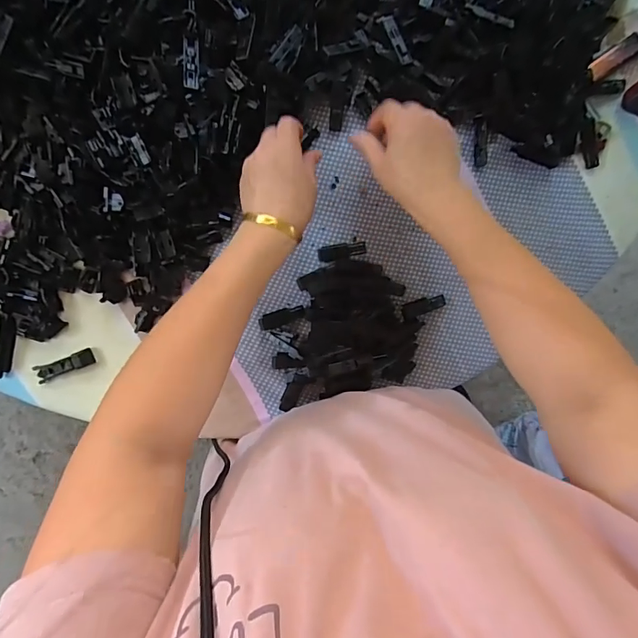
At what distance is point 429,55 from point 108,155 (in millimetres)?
343

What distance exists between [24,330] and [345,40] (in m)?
0.455

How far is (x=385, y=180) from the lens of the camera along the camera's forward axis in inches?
15.08

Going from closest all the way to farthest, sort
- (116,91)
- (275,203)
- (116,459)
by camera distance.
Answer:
1. (116,459)
2. (275,203)
3. (116,91)

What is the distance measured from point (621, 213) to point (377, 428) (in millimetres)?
390

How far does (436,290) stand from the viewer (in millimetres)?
485

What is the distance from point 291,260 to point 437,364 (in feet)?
0.673

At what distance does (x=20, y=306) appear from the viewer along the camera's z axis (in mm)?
461

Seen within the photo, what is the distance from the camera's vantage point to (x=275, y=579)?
0.191 metres

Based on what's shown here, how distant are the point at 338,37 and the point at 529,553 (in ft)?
1.512

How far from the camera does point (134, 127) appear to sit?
417 millimetres

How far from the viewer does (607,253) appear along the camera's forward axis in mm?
494

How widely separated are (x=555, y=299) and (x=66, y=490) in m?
0.352

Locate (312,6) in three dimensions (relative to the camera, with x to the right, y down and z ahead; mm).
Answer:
(-6, -313, 434)

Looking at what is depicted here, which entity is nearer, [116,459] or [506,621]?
[506,621]

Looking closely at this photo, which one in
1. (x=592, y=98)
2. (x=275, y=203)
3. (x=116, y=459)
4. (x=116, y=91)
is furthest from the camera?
(x=592, y=98)

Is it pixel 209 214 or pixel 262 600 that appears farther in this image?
pixel 209 214

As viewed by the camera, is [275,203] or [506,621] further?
[275,203]

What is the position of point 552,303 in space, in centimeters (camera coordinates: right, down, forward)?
(17.3, -1.2, 32.2)

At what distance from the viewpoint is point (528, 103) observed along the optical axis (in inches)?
17.30

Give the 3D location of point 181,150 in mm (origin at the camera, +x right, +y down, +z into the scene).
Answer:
(-131, -160, 414)

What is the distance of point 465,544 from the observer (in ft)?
0.645

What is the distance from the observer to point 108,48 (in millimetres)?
402
